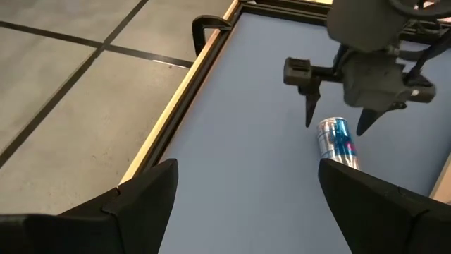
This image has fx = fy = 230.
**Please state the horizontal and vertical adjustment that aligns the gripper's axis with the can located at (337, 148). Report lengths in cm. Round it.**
Right by 16 cm, down by 9 cm

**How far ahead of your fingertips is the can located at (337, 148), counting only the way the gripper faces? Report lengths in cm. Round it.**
Around 23 cm

